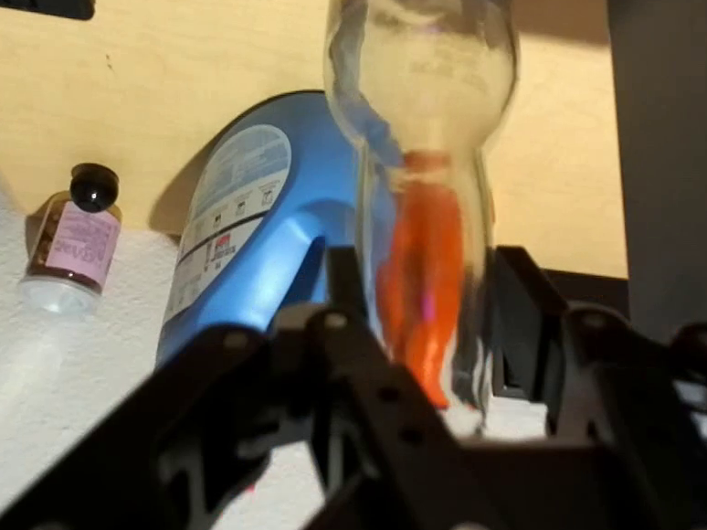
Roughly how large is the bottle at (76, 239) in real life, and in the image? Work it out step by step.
Physical span ≈ 16.7 cm
Opposite edges: (52, 312), (101, 165)
Apparent span = √((101 - 52)² + (312 - 165)²) = 155 px
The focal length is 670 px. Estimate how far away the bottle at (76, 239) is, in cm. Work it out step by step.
Distance = focal length × physical span / apparent span = 670 × 16.7 / 155 = 72.2 cm
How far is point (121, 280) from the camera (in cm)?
77.9
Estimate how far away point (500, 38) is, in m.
0.184
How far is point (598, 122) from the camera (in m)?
0.547
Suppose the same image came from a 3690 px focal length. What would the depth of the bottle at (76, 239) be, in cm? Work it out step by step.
Distance = focal length × physical span / apparent span = 3690 × 16.7 / 155 = 397.6 cm
